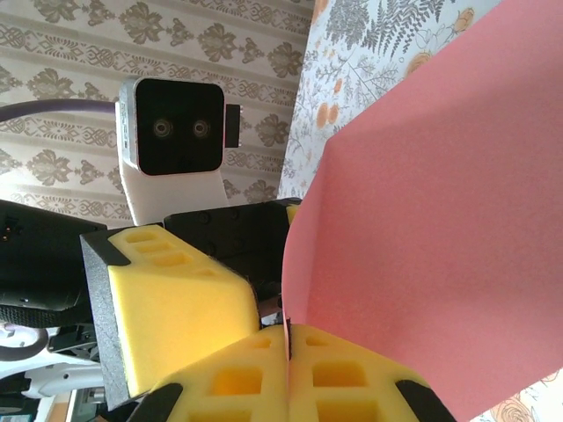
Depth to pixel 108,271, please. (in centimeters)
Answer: approx. 9.1 centimeters
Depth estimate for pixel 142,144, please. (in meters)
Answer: approx. 0.148 meters
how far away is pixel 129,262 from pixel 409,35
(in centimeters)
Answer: approx. 35.2 centimeters
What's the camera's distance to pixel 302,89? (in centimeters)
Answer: approx. 62.9 centimeters
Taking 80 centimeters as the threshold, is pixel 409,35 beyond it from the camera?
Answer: nope
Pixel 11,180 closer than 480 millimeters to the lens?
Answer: nope
